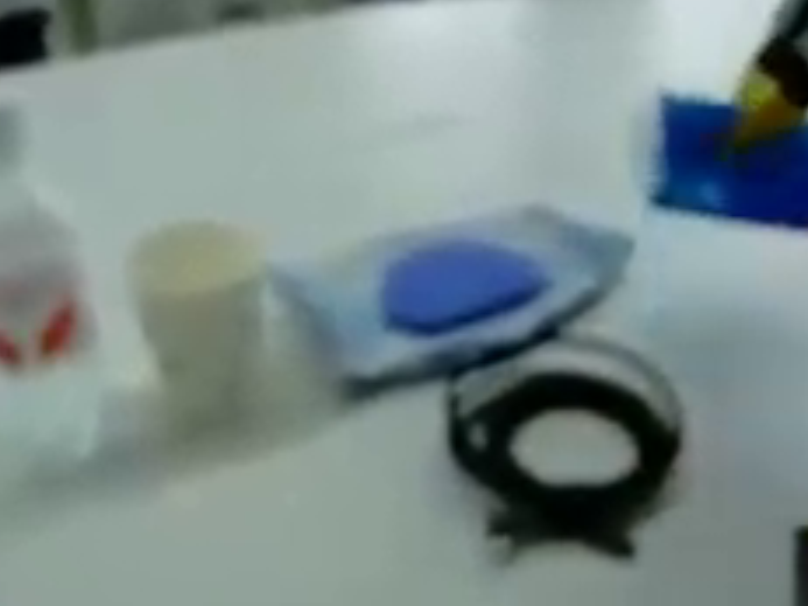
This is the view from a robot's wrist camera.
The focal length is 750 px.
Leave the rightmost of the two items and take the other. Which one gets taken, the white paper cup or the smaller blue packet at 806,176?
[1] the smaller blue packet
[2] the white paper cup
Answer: [2]
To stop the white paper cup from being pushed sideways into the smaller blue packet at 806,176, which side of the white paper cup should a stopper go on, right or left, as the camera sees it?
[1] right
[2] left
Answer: [1]
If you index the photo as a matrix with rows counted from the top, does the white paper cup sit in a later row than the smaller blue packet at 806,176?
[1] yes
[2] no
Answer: [1]
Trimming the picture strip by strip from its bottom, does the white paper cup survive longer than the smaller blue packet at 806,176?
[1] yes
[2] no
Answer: [2]
